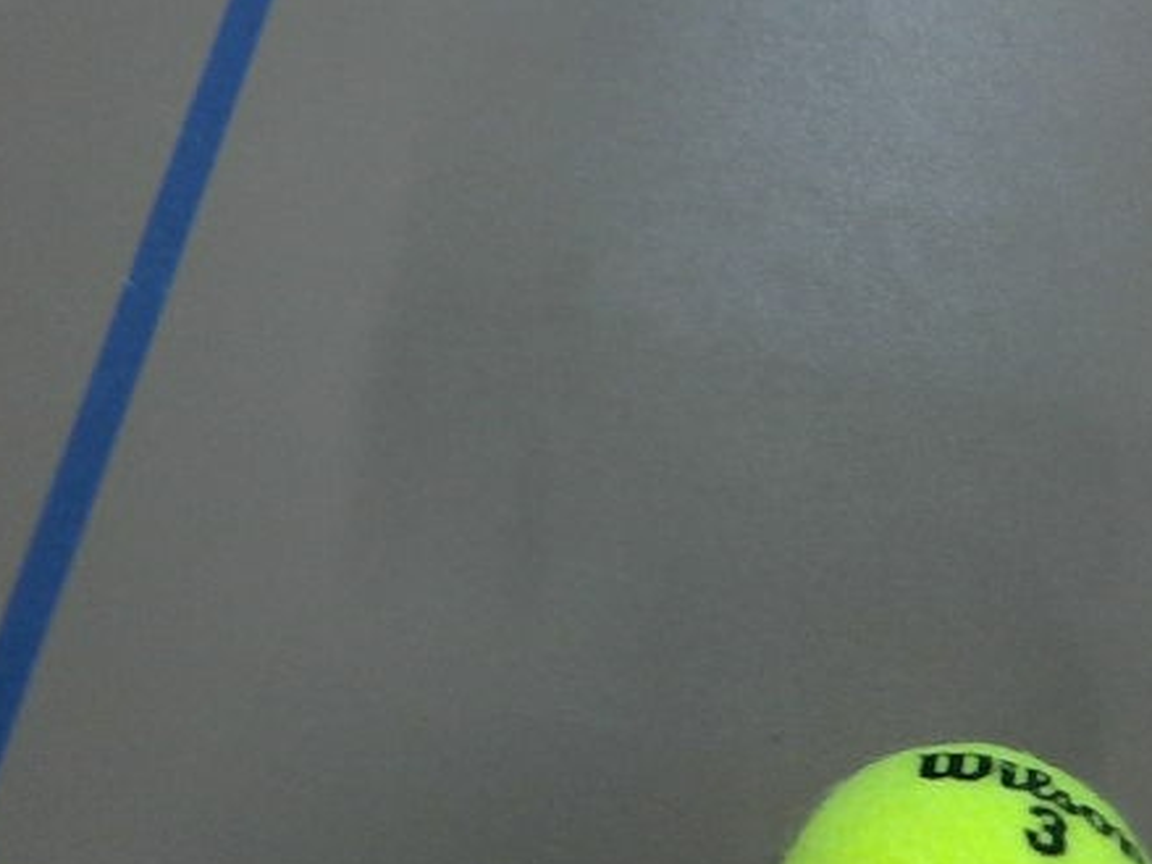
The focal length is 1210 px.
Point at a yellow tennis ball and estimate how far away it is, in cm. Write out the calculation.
Location: (959, 841)
Endpoints: (796, 841), (1140, 841)
Apparent size = 1140 - 796 = 344 px
Real size ≈ 5.3 cm
Depth = focal length * real size / apparent size = 1210 * 5.3 / 344 = 18.6 cm
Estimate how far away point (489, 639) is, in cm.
22.8
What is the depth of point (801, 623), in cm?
23.1
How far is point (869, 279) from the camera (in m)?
0.252
